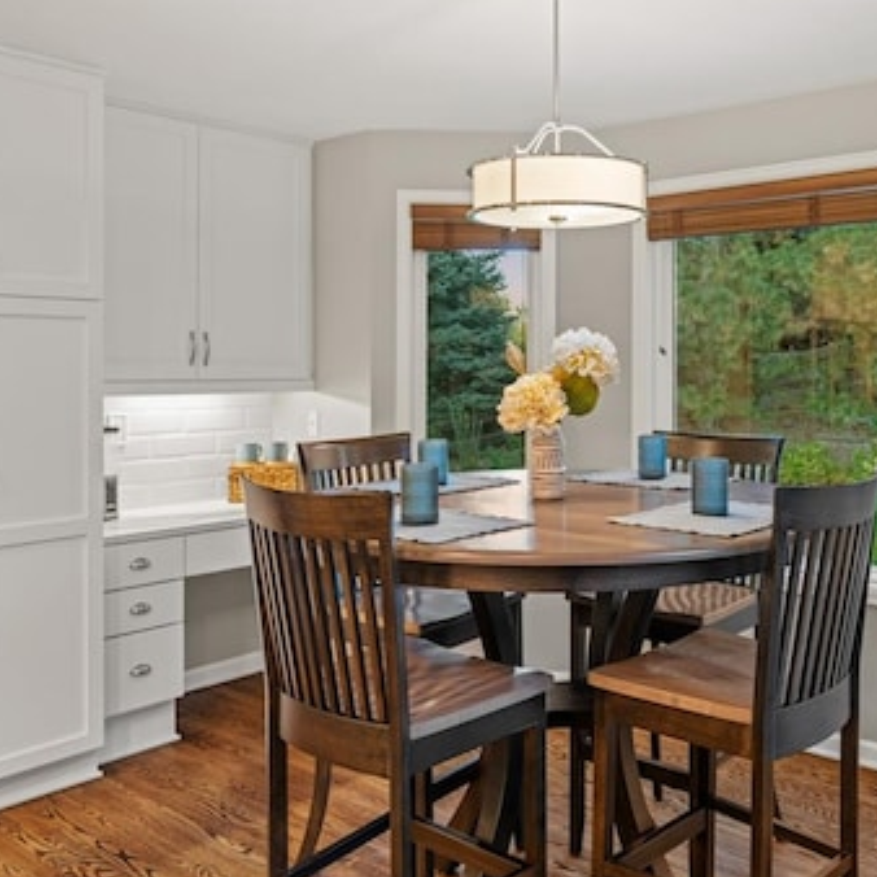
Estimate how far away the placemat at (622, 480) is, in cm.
320.2
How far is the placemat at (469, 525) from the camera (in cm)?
234.2
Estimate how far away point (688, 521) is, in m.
2.441
